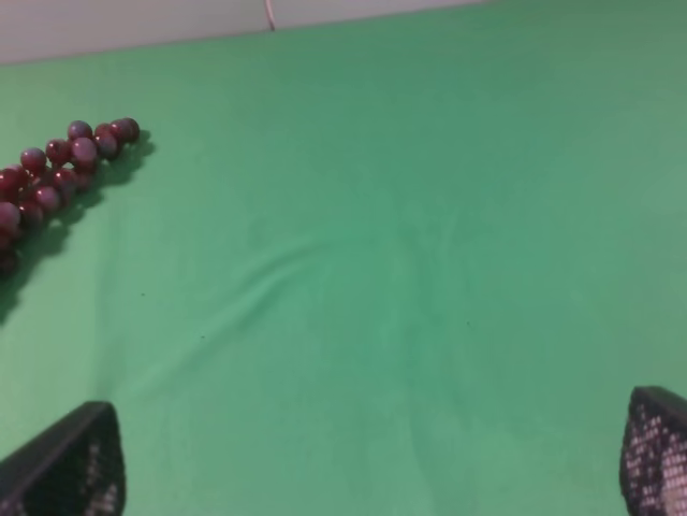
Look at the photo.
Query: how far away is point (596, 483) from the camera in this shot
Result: 34.3 cm.
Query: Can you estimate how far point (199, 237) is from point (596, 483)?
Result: 31.0 cm.
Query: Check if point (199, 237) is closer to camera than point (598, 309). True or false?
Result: False.
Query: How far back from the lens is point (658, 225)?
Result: 45.0 cm.
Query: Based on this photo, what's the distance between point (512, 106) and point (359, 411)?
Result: 30.0 cm.
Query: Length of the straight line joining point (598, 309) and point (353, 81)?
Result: 30.5 cm.
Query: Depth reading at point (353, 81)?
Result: 59.4 cm.
